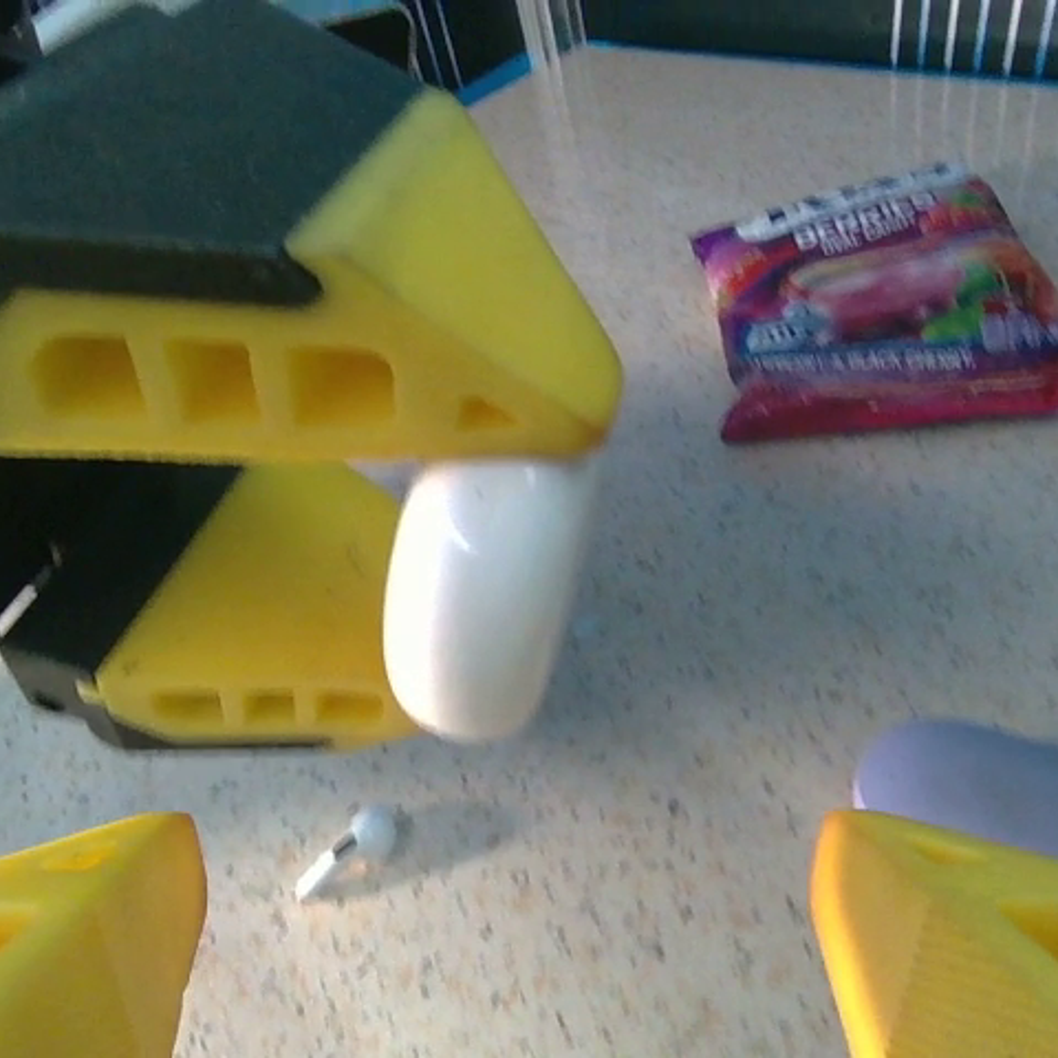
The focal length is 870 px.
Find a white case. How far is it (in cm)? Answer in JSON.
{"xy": [477, 587], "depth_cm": 9.1}
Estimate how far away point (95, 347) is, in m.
0.083
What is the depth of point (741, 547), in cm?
29.8
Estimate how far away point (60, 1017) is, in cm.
6.6
